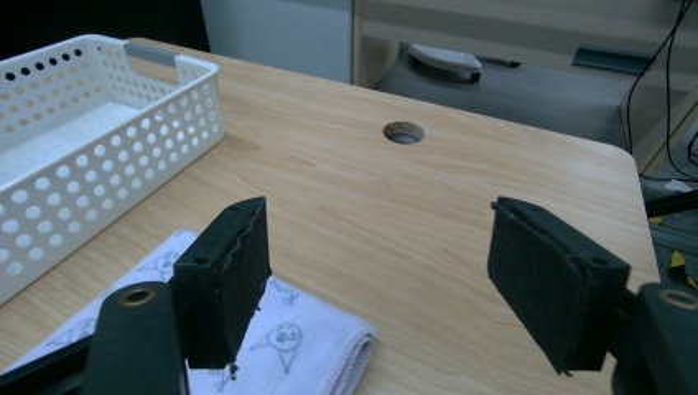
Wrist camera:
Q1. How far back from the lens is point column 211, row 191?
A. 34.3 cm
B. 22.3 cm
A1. A.

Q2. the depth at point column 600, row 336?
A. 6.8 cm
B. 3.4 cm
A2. A.

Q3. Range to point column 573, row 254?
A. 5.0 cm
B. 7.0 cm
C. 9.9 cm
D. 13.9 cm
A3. B.

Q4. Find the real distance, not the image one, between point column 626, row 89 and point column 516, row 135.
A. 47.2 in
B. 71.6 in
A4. B.

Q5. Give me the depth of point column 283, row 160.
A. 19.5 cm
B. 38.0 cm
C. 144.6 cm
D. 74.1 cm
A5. B.

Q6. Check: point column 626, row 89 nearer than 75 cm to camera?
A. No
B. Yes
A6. A.

